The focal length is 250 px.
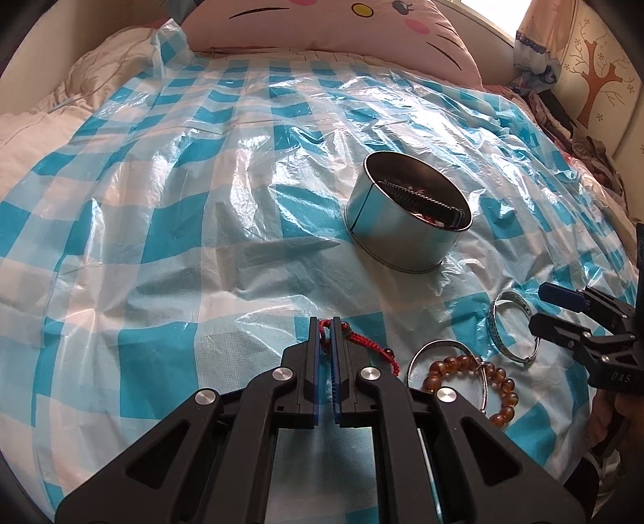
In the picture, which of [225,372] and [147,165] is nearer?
[225,372]

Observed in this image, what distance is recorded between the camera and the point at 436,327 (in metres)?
0.152

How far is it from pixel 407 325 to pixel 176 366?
0.454ft

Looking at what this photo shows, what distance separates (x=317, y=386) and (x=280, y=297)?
0.257 ft

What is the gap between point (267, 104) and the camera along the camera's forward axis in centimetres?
32.7

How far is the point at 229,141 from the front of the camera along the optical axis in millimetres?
223

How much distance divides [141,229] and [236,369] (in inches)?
5.43

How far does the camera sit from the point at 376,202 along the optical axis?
160 mm

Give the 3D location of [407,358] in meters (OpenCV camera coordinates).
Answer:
(0.054, 0.059, 0.138)

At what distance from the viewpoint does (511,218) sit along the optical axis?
0.749 ft

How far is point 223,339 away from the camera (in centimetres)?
11.4

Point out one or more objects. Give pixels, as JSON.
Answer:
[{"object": "red cord bracelet", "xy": [362, 341]}]

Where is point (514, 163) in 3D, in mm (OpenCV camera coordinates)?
(365, -185, 330)

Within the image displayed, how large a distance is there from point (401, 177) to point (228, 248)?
165 millimetres

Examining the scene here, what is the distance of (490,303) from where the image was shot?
172 mm

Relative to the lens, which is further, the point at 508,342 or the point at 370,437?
the point at 508,342

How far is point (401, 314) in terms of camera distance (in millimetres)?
153

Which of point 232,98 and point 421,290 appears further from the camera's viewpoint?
point 232,98
